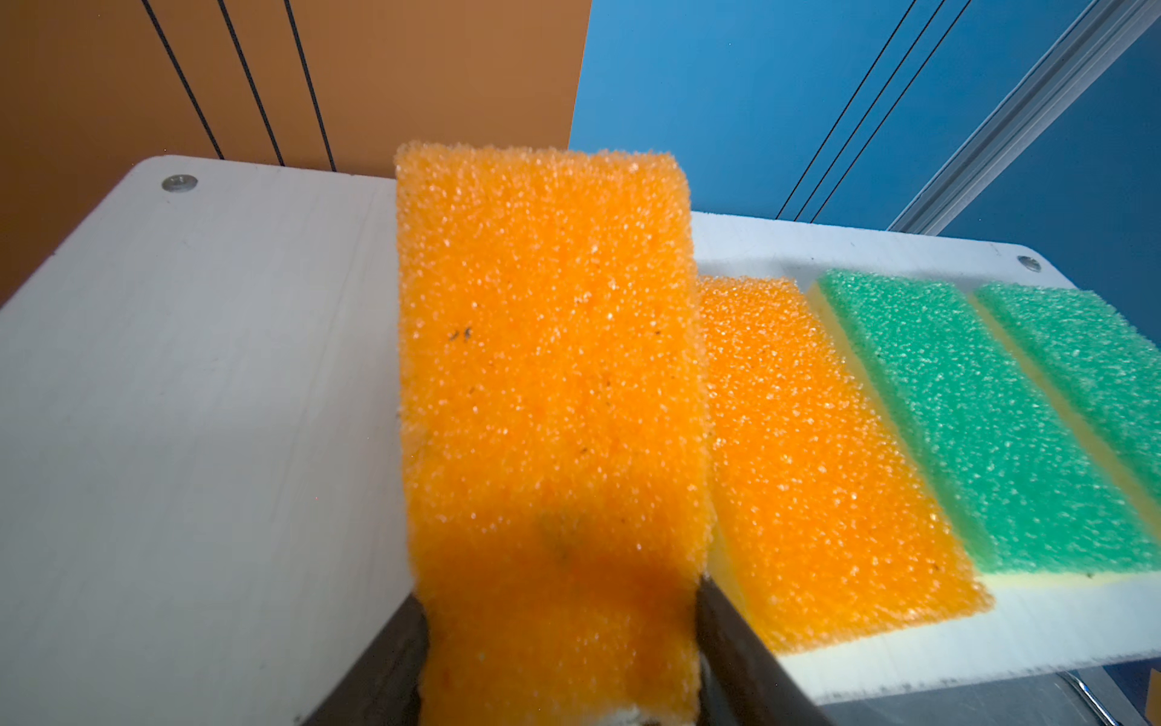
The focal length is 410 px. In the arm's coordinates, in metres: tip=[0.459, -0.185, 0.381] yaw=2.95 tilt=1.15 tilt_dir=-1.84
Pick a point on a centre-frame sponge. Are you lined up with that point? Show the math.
Centre-frame sponge: at (552, 377)
Where the gripper would land, going straight down: (562, 591)
Gap right in the image ≈ -0.008 m
Gap up in the image ≈ 0.032 m
Image right, in the arm's axes = (cos(yaw), sin(yaw)) = (cos(2.95), sin(2.95)) = (-0.982, 0.190)
Image up, in the arm's axes = (-sin(yaw), cos(yaw)) = (-0.190, -0.982)
Move = gap right * image right + gap up * image up = -0.008 * (-0.982, 0.190) + 0.032 * (-0.190, -0.982) = (0.002, -0.033) m
New position = tip + move = (0.459, -0.185) + (0.002, -0.033) = (0.461, -0.218) m
Length of the move = sqrt(0.002^2 + (-0.033)^2) = 0.033 m
Lined up (within 0.02 m)? 0.033 >= 0.02, so no
